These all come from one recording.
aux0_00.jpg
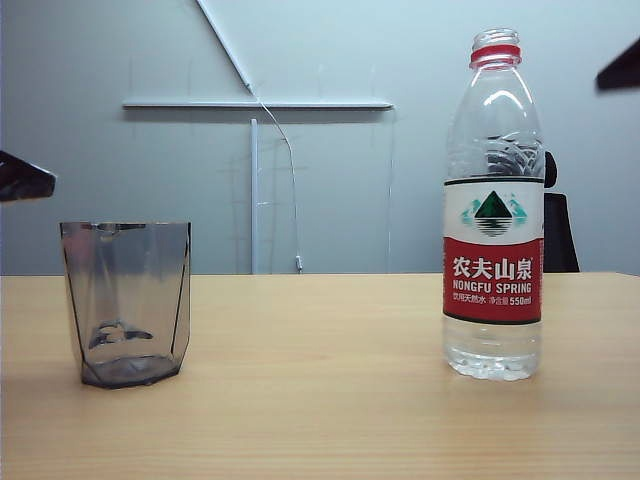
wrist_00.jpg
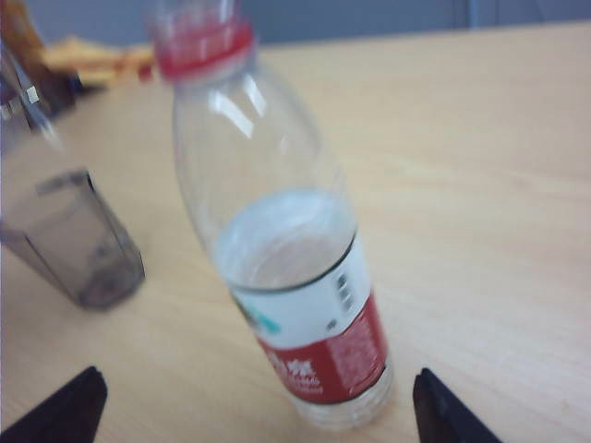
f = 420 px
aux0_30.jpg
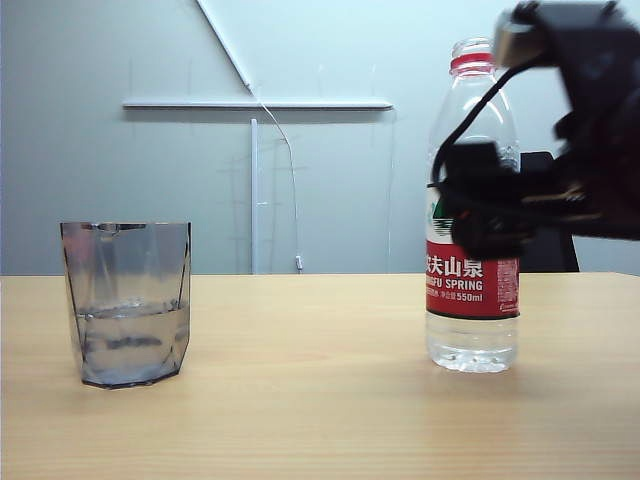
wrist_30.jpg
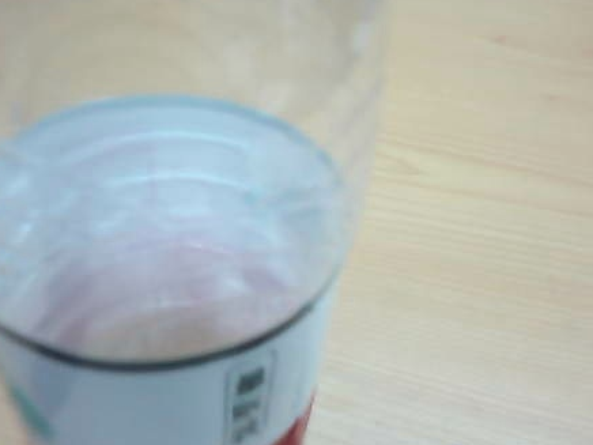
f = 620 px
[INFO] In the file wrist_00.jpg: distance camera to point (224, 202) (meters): 0.155
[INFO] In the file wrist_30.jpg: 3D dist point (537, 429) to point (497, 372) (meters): 0.025
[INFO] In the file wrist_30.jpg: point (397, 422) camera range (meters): 0.221
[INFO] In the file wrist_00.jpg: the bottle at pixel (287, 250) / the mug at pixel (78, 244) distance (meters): 0.249
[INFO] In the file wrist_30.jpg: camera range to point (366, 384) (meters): 0.231
